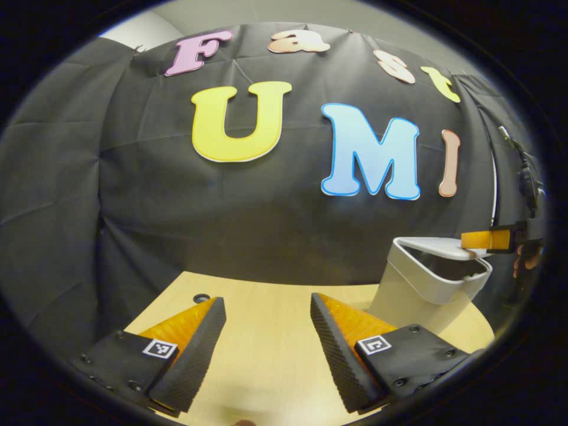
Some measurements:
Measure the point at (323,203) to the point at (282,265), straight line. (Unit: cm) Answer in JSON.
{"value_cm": 27.8}
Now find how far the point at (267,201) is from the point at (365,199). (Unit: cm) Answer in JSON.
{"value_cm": 32.4}
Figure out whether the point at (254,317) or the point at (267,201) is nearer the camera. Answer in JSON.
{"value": "point at (254,317)"}
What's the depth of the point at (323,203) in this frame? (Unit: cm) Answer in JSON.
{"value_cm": 59.3}
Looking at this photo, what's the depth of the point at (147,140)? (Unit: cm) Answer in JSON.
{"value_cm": 53.7}
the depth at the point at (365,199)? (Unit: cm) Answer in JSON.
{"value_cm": 59.1}
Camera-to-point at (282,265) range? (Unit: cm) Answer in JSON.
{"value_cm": 63.2}
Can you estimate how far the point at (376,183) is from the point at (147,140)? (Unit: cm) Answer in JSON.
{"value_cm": 85.4}
